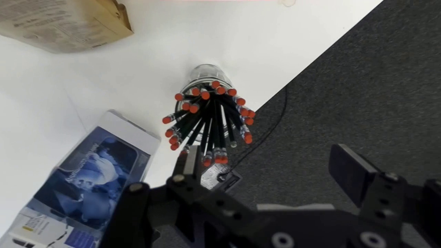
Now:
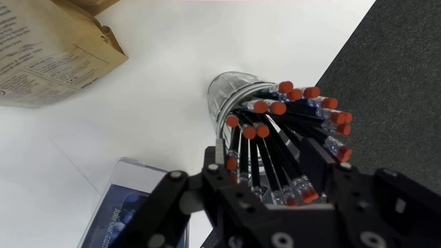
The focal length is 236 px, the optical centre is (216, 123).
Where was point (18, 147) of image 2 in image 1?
[33, 79]
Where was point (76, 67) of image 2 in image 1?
[91, 32]
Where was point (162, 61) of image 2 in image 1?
[159, 42]
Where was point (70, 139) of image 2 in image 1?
[74, 84]
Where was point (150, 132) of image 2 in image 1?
[137, 95]
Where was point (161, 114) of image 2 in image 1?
[149, 83]
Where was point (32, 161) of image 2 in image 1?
[41, 92]
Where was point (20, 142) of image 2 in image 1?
[35, 76]
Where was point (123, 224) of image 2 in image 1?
[98, 156]
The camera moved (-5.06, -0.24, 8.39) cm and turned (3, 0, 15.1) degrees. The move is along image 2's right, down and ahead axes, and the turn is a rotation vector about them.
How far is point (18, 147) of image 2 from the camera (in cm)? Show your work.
In image 1: (33, 79)
Lens distortion: small
Without the rotation = (33, 79) rotated by (-3, 0, -15.1) degrees = (30, 140)
Shift in x = 30 - 18 = 12 px
Pixels from centre = 30 - 216 = -186 px
Depth = (focal length × move right - pixels from centre × move ahead) / shift = (236 × (-5.06) - (-186) × 8.39) / 12 = (-1194.16 - (-1560.54)) / 12 = 366.38 / 12 = 30.5 cm
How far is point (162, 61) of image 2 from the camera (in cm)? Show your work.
In image 1: (159, 42)
Lens distortion: small
Without the rotation = (159, 42) rotated by (-3, 0, -15.1) degrees = (143, 73)
Shift in x = 143 - 162 = -19 px
Pixels from centre = 143 - 216 = -73 px
Depth = (focal length × move right - pixels from centre × move ahead) / shift = (236 × (-5.06) - (-73) × 8.39) / (-19) = (-1194.16 - (-612.47)) / (-19) = -581.69 / (-19) = 30.6 cm
